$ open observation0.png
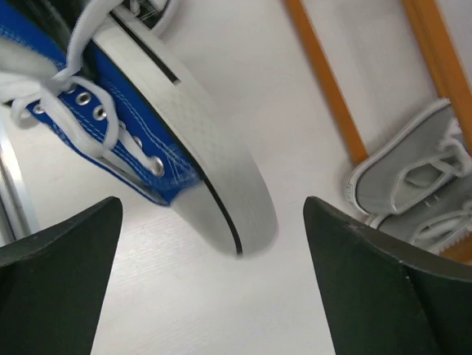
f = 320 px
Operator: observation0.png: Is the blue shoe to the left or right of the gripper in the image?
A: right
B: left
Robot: B
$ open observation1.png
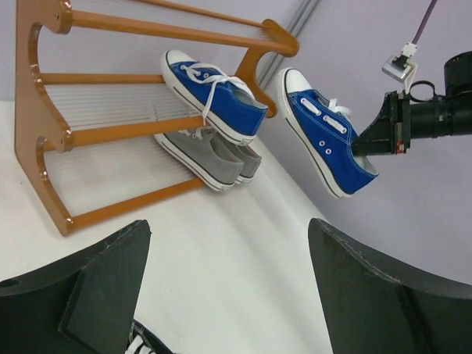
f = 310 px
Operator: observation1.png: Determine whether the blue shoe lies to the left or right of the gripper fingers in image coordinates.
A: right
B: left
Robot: A
